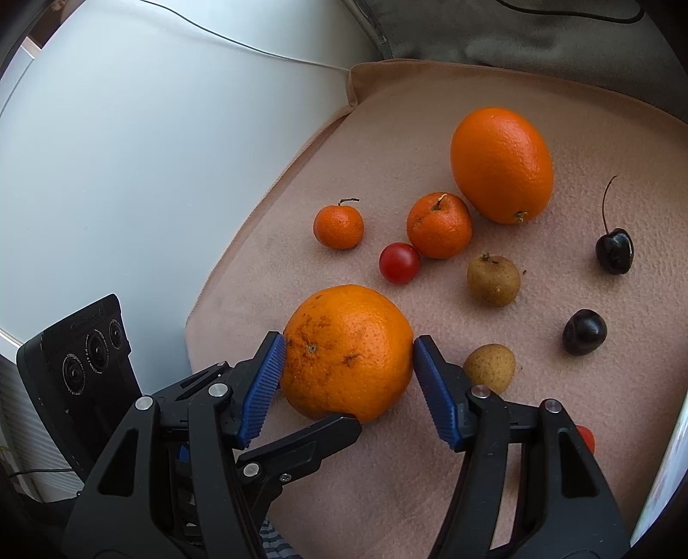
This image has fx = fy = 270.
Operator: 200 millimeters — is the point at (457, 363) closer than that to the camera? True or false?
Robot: True.
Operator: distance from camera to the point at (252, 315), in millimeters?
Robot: 225 millimeters.
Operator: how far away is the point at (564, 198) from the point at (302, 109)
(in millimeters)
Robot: 291 millimeters.
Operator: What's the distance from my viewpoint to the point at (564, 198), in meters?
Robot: 0.122 meters.
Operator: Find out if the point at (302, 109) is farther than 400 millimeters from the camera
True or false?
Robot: False.
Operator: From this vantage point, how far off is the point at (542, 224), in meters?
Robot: 0.127 meters.
